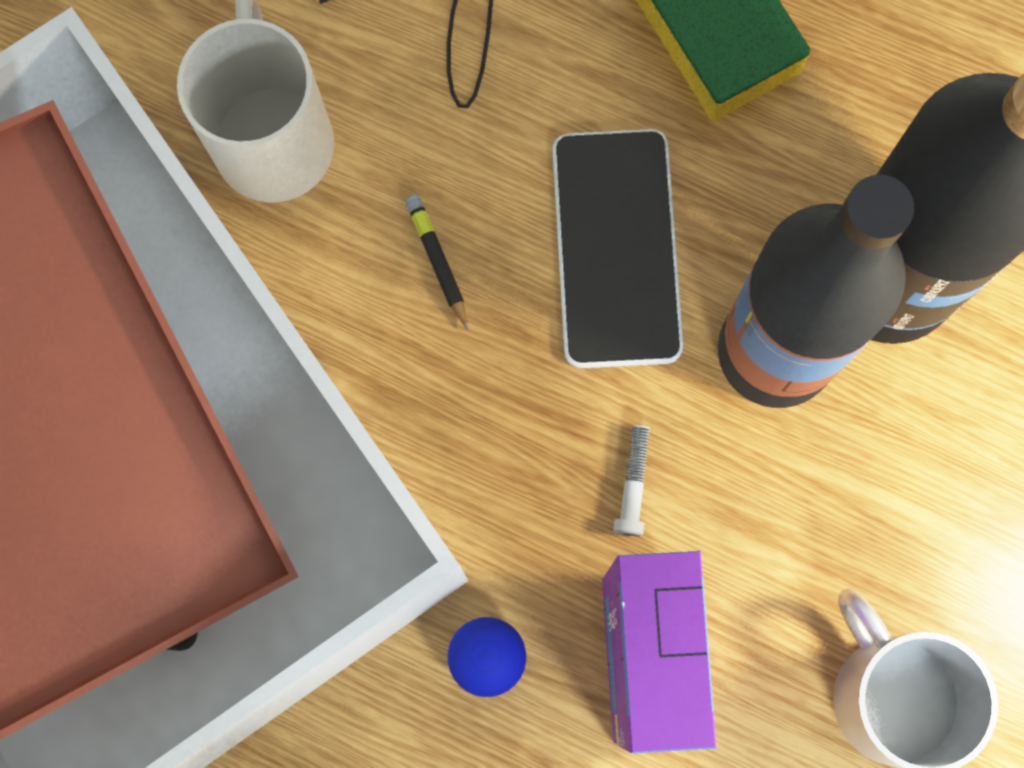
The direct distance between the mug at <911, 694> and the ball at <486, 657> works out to 10.3 in.
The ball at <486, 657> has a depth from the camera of 36.1 in.
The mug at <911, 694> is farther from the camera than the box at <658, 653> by 6.5 in.
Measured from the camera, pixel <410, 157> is 40.5 in away.
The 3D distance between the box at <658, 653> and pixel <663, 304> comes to 11.1 in.
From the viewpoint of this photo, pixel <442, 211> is 40.2 in away.
